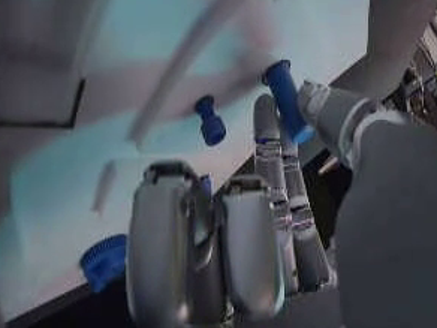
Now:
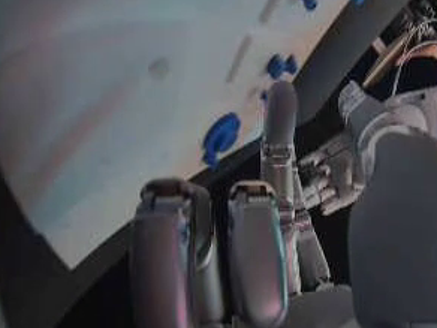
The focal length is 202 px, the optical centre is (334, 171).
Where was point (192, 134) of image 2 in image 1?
[60, 258]
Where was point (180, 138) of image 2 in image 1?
[44, 262]
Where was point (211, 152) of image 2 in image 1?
[94, 273]
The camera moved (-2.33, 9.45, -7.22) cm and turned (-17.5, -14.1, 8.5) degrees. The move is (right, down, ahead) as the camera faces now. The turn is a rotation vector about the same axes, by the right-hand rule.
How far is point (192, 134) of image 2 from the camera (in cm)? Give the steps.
In image 1: (60, 258)
Lens distortion: too large to triangulate
Estimated depth ≈ 20.4 cm
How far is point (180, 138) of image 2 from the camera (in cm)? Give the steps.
In image 1: (44, 262)
Lens distortion: too large to triangulate
Estimated depth ≈ 18.9 cm
